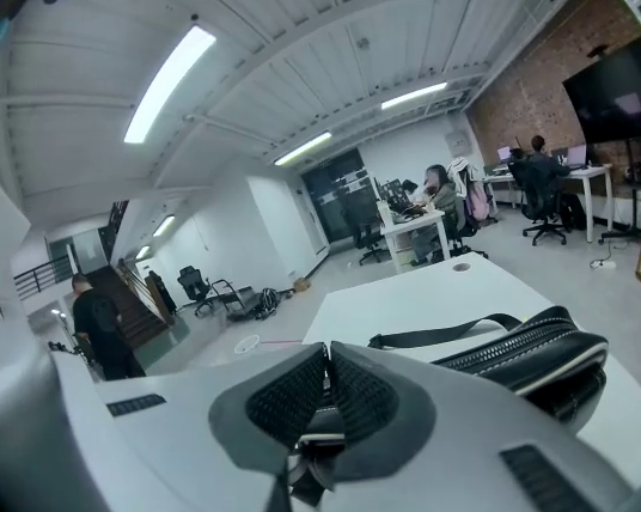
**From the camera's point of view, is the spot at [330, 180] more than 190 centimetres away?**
yep

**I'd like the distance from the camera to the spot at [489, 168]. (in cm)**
293.4 centimetres

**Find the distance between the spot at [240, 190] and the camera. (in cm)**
317.1 centimetres

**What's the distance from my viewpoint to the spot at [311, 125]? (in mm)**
3046 millimetres

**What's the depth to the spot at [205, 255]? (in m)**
4.006 metres

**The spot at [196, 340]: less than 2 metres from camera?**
nope

